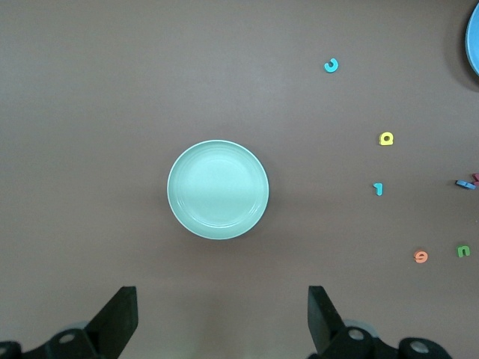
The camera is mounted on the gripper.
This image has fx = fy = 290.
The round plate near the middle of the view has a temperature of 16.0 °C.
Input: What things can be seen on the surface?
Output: Plates and small colourful letter-shaped pieces
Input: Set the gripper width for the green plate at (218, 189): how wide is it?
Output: around 0.198 m
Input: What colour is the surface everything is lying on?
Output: Greyish brown
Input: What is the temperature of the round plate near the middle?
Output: The plate's temperature is 16.0 °C.
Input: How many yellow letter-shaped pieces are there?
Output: There is one yellow letter-shaped piece.
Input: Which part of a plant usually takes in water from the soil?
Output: The roots
